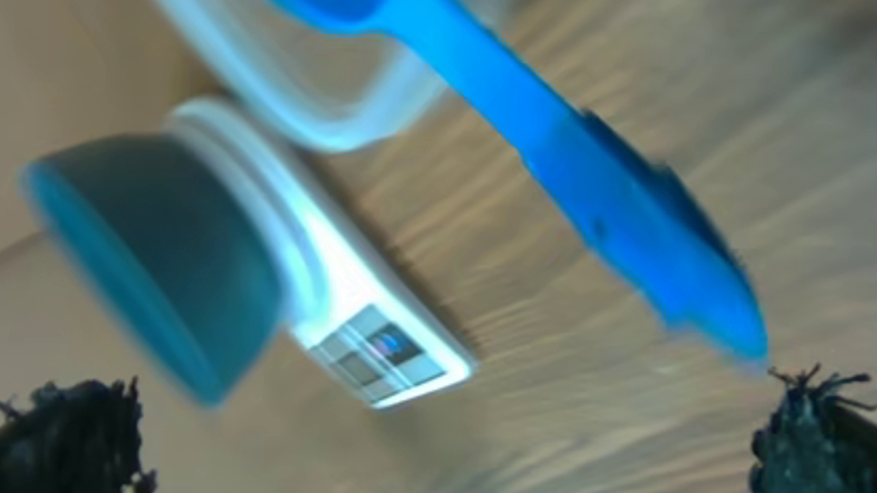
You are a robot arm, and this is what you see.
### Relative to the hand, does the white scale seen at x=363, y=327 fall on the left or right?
Confirmed: left.

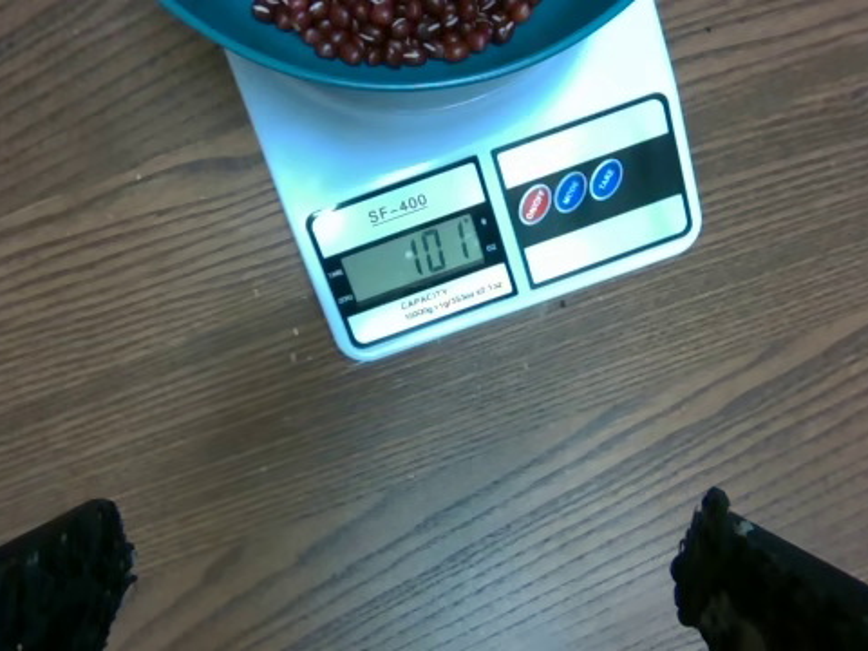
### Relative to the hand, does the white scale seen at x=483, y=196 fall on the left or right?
Confirmed: right.

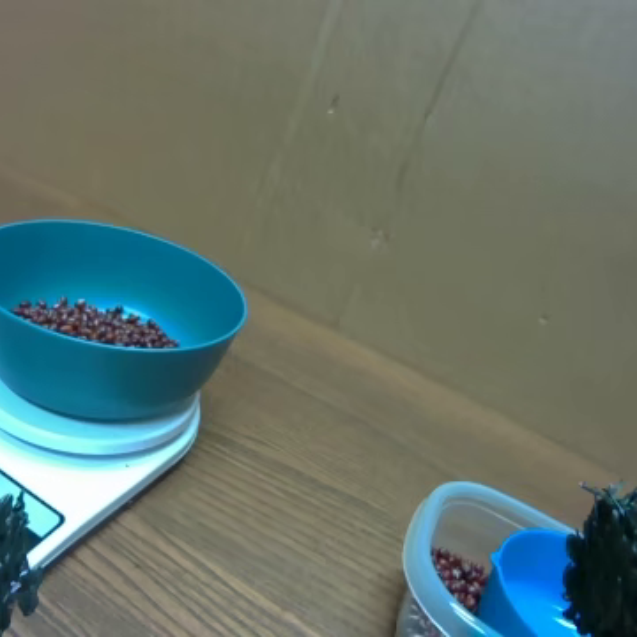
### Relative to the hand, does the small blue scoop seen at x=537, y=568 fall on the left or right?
Confirmed: right.

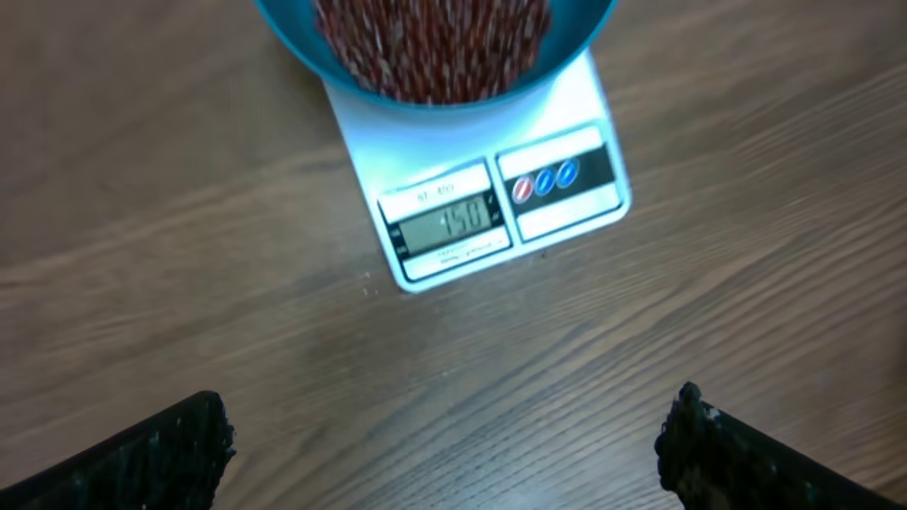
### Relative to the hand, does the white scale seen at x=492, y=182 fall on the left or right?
Confirmed: right.

